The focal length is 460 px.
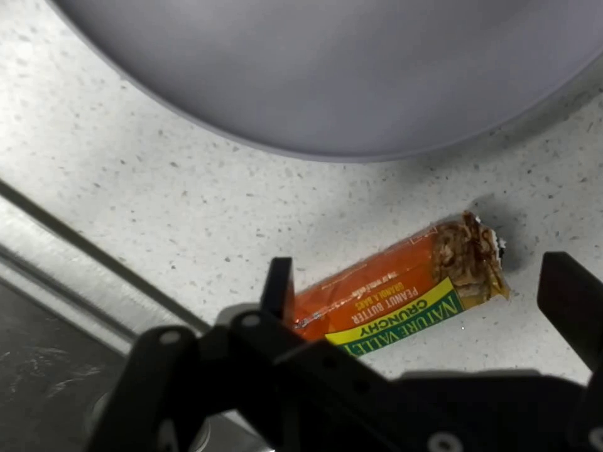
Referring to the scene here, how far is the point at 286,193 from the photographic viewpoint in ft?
0.721

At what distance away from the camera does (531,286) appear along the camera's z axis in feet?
0.813

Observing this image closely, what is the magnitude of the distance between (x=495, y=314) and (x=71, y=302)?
0.747 ft

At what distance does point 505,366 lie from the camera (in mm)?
273

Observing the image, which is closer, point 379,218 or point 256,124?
point 256,124

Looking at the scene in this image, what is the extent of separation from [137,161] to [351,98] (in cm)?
10.0

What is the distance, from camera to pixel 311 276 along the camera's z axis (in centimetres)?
24.1

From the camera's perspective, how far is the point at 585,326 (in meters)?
0.125

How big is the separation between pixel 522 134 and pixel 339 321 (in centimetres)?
12.5

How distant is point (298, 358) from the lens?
92 millimetres

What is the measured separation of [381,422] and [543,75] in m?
0.173

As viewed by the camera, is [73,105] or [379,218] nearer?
[73,105]

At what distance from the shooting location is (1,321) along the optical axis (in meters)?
0.344

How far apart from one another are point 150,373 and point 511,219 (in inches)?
7.68

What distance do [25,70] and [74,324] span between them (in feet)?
0.421

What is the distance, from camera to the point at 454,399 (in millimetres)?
86

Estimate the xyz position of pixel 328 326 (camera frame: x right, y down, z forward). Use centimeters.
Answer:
(1.4, 4.9, 22.4)

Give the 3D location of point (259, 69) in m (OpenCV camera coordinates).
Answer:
(-0.017, -0.064, 0.189)

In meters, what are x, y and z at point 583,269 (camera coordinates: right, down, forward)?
(0.086, 0.013, 0.135)

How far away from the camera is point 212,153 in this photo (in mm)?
210
